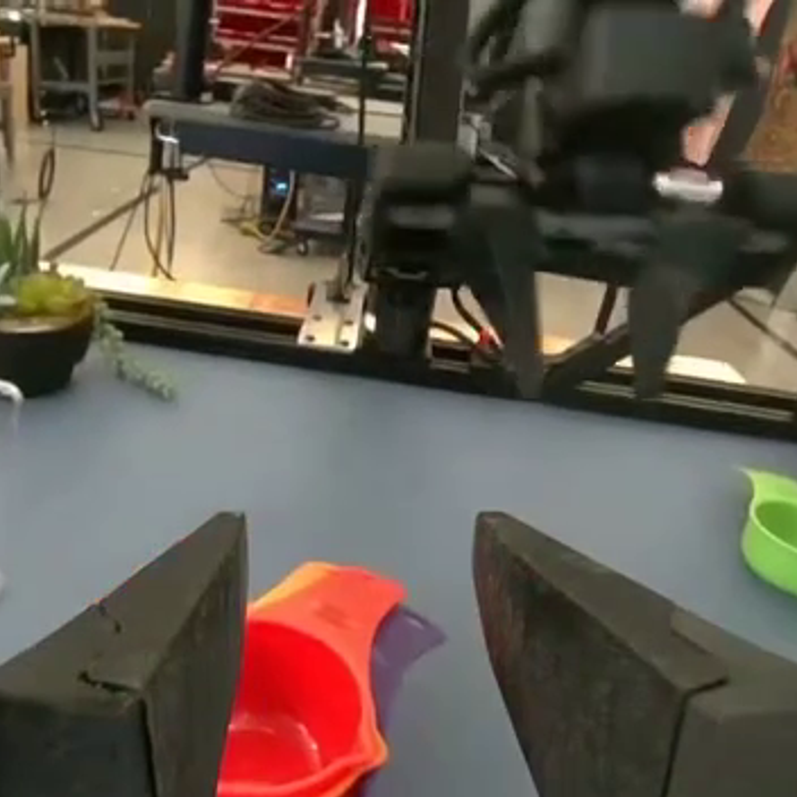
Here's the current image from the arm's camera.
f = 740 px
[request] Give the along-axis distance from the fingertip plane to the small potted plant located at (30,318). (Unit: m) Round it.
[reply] About 0.39 meters
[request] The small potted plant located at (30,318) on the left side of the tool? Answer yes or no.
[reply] Yes
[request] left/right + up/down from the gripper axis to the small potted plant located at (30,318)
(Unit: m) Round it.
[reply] Left 0.19 meters, down 0.05 meters
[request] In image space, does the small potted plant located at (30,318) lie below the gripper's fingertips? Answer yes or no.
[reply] No
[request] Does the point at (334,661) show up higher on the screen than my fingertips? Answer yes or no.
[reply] No
